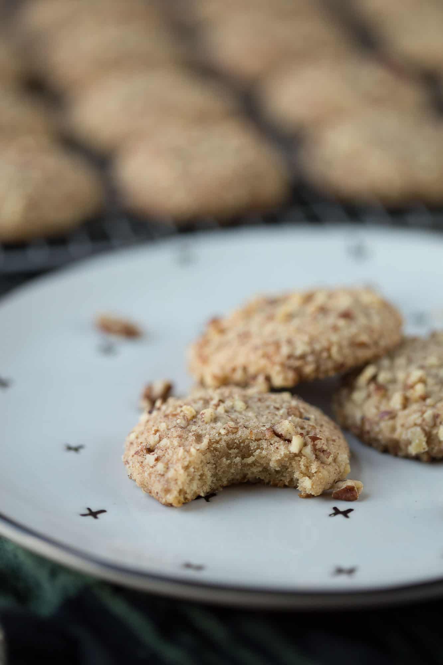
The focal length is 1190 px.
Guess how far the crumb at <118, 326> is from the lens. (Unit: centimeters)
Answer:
35.7 centimeters
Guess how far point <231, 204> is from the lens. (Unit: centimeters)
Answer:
47.0 centimeters
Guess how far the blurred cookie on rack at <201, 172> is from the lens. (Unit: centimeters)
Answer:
47.6 centimeters
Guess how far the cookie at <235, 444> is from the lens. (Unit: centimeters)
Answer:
27.7 centimeters
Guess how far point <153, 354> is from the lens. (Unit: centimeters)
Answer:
34.7 centimeters
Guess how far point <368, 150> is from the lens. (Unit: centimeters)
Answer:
49.6 centimeters
